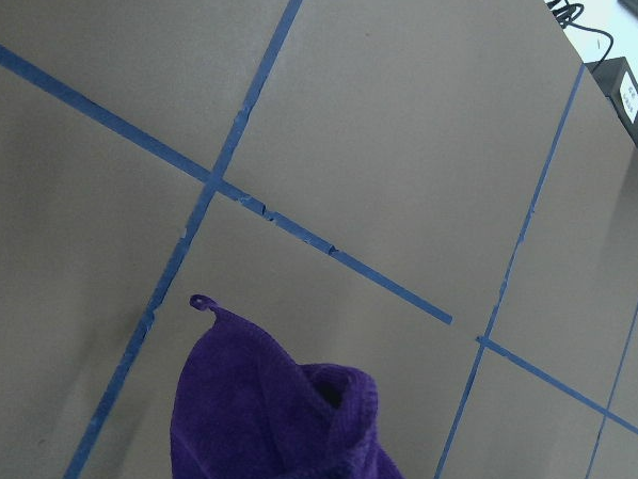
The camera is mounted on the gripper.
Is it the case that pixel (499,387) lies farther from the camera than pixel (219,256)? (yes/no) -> Yes.
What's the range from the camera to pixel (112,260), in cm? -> 33.1 centimetres.
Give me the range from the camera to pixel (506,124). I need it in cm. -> 58.2 centimetres.
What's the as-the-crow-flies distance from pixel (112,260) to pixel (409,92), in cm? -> 31.4 centimetres.
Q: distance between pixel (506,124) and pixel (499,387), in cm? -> 32.5 centimetres.
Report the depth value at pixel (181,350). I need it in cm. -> 36.5 centimetres.
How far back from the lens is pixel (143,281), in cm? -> 34.4 centimetres.
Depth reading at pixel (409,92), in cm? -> 48.3 centimetres.
